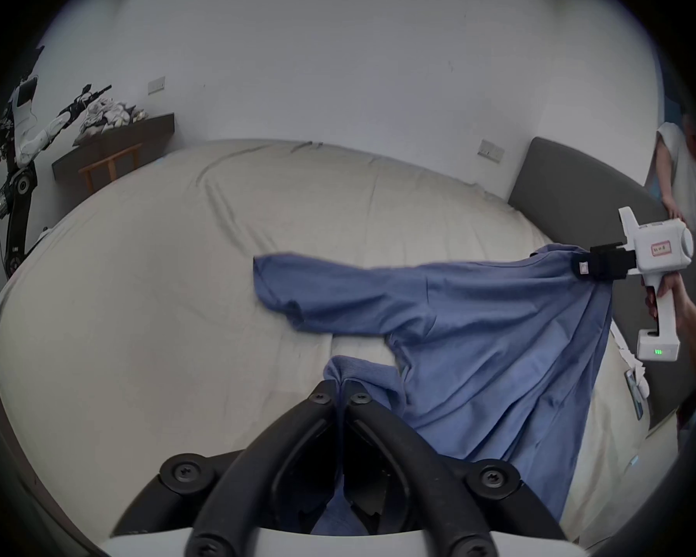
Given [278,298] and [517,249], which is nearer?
[278,298]

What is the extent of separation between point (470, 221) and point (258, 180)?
0.617m

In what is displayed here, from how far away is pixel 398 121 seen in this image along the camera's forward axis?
3.217 ft

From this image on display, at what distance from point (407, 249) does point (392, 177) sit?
1.650 feet

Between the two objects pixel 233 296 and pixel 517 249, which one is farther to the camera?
pixel 517 249

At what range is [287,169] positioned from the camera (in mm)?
634

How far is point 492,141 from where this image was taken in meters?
0.968

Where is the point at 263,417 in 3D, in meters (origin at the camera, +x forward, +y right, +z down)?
(0.152, -0.070, 0.116)

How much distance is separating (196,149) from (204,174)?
1.786ft

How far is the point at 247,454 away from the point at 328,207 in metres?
0.453

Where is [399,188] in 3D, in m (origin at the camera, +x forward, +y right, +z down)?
(0.665, 0.167, -0.290)

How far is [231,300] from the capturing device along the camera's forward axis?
0.233 m

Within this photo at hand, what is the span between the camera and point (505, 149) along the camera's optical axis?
98.2 centimetres

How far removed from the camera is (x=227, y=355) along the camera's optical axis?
0.605 feet

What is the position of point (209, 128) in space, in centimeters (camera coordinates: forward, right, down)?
(97.4, -84.2, -93.4)

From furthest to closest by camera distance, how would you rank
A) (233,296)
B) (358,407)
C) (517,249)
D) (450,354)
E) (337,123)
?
1. (337,123)
2. (517,249)
3. (233,296)
4. (450,354)
5. (358,407)

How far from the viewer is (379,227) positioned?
1.399 feet

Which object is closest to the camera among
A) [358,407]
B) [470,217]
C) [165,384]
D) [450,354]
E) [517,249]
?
[358,407]

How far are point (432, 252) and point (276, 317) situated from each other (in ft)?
0.994

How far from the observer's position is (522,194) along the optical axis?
1012 millimetres

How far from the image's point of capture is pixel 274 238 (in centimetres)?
33.8

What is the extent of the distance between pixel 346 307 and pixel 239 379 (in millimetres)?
127

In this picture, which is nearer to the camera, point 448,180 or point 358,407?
point 358,407
